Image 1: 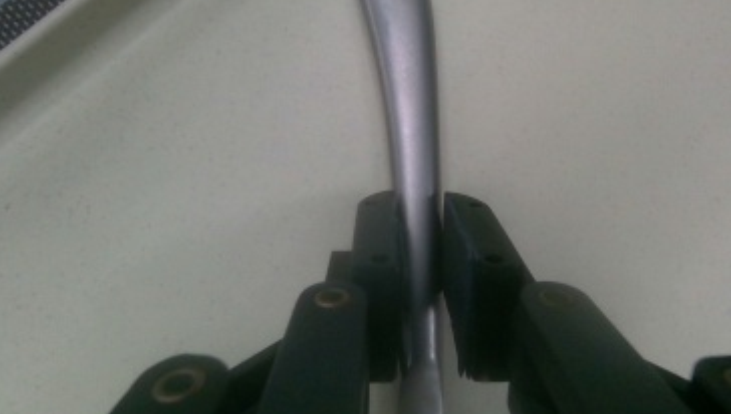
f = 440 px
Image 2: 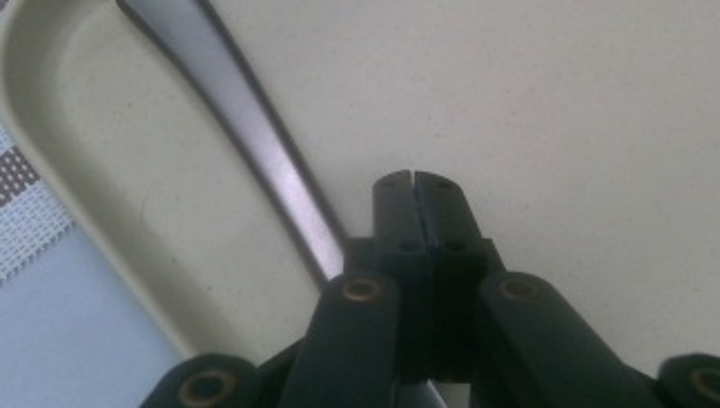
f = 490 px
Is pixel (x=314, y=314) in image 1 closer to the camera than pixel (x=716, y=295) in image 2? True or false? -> true
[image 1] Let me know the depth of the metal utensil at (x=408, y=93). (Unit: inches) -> 3.8
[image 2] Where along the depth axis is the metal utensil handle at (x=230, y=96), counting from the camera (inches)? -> 4.7
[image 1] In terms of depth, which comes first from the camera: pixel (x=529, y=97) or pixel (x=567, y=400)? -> pixel (x=567, y=400)
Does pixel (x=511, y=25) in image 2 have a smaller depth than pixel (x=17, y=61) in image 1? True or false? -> false
